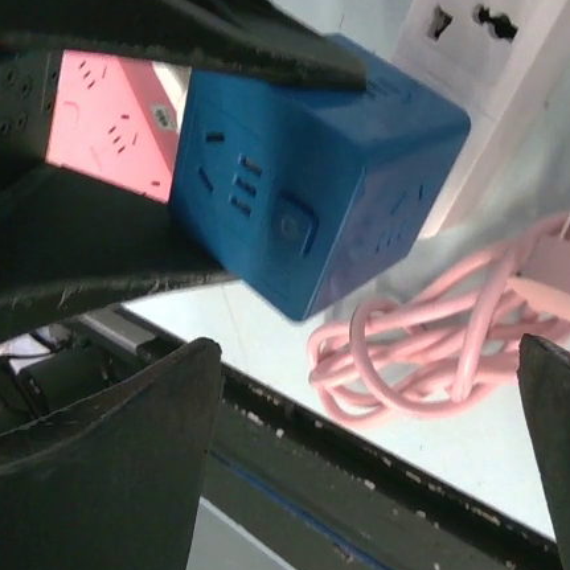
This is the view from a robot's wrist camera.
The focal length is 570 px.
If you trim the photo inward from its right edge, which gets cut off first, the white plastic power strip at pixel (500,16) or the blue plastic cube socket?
the white plastic power strip
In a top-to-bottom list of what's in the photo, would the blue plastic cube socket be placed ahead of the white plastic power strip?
no
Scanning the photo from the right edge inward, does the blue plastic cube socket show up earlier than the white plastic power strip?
no
